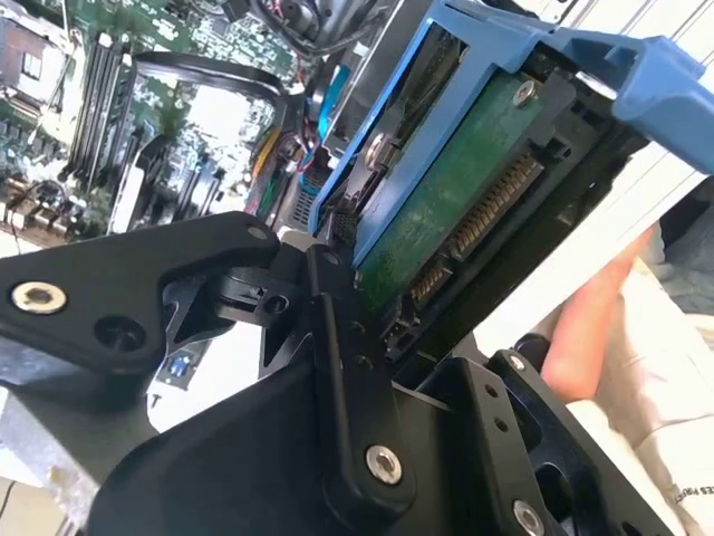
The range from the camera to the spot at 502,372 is 11 cm.
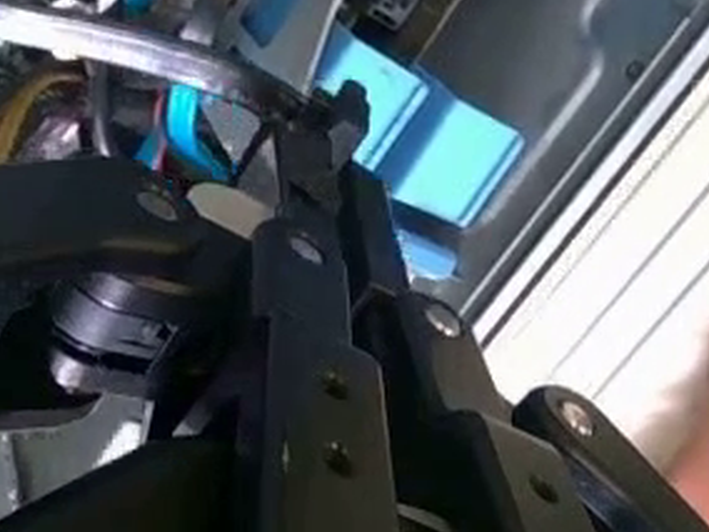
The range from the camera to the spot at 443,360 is 12 cm.
